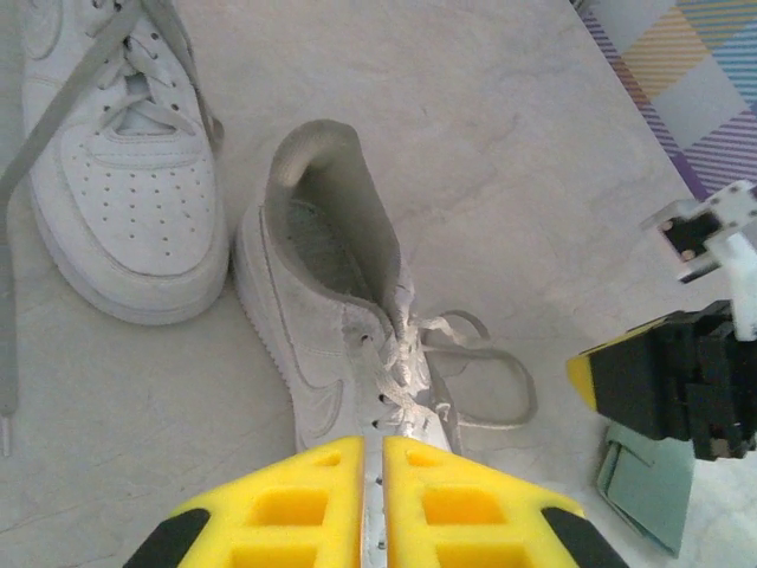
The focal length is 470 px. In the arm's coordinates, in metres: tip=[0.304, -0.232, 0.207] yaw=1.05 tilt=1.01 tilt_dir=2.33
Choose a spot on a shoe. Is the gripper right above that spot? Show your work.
Shoe: at (127, 204)
Going straight down, the gripper lands at: (227, 507)
Error right in the picture ≈ -0.075 m
Error up in the picture ≈ 0.131 m
Picture right, in the arm's axes = (cos(yaw), sin(yaw)) = (cos(1.05), sin(1.05)) = (0.498, 0.867)
Picture up, in the arm's axes = (-sin(yaw), cos(yaw)) = (-0.867, 0.498)
Move = error right × picture right + error up × picture up = -0.075 × (0.498, 0.867) + 0.131 × (-0.867, 0.498) = (-0.151, 0.000) m
Goal = tip + move = (0.304, -0.232) + (-0.151, 0.000) = (0.153, -0.232) m
Length of the move = √((-0.151)² + 0.000²) = 0.151 m
Lined up (within 0.02 m)? 0.151 ≥ 0.02, so no
